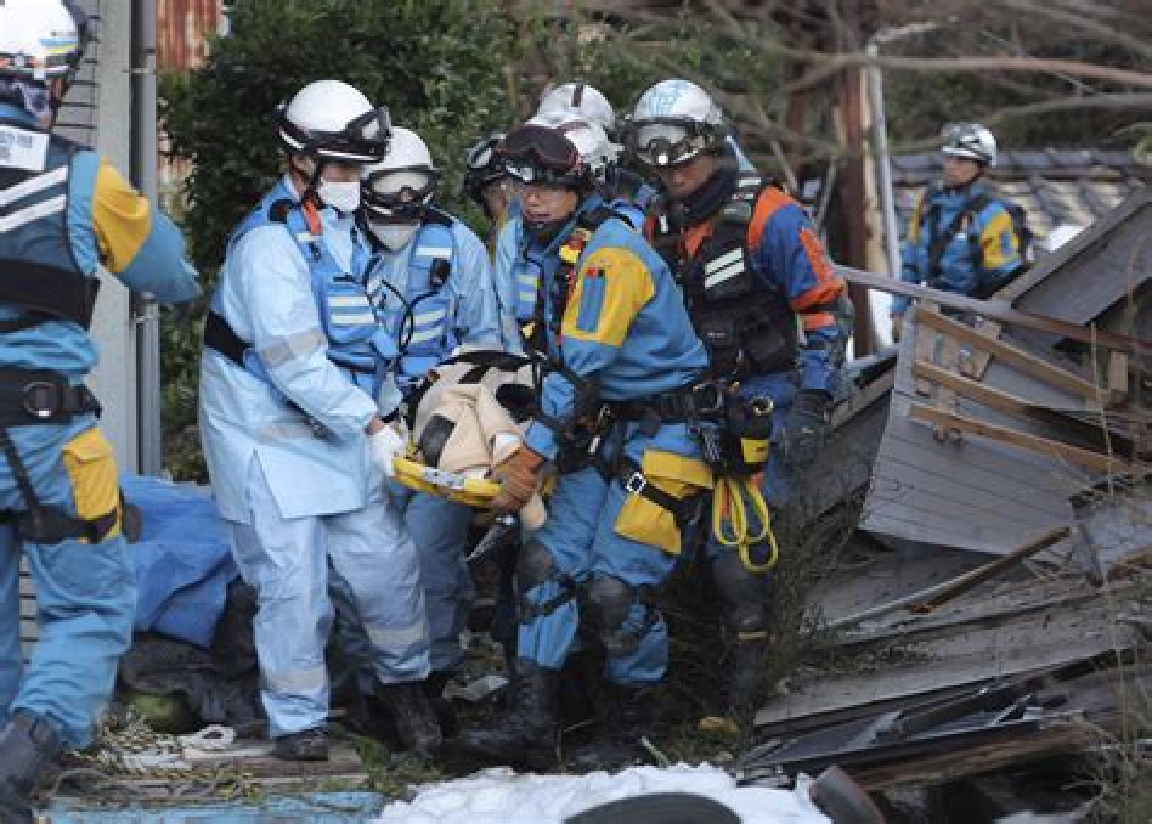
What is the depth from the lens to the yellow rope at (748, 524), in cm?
1380.7
